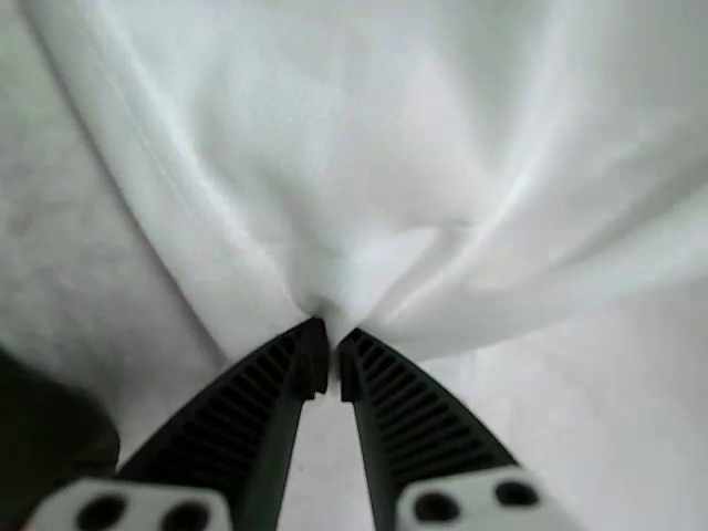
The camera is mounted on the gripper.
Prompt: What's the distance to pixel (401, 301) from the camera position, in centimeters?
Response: Around 13.5 centimeters.

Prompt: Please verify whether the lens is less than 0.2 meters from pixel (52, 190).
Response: yep

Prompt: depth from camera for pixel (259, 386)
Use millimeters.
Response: 109 millimeters, roughly.

